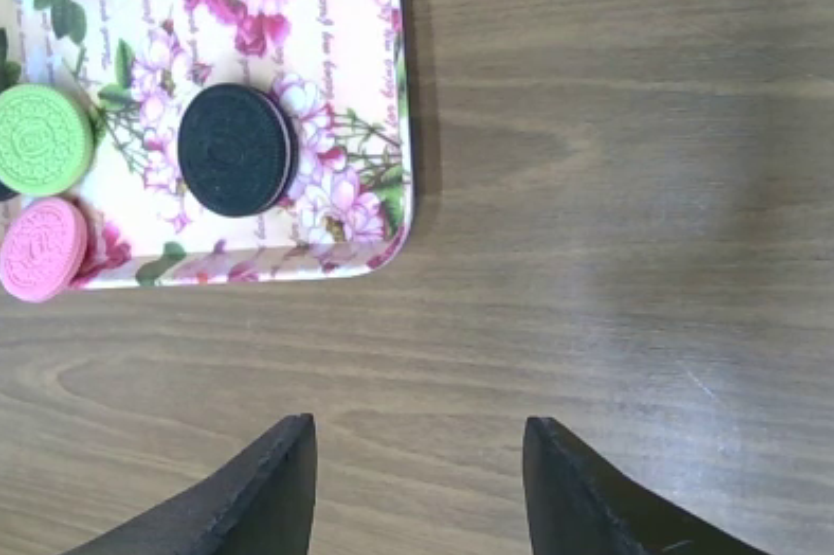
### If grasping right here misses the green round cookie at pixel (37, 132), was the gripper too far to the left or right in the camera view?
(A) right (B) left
A

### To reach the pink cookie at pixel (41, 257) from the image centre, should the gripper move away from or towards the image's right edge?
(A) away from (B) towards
A

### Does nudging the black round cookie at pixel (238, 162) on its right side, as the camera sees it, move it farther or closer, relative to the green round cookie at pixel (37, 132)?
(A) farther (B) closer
B

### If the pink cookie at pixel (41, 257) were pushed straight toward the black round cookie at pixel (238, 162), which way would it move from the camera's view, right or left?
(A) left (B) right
B

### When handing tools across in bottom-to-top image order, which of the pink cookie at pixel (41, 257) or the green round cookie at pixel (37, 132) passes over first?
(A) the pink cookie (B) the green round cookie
A

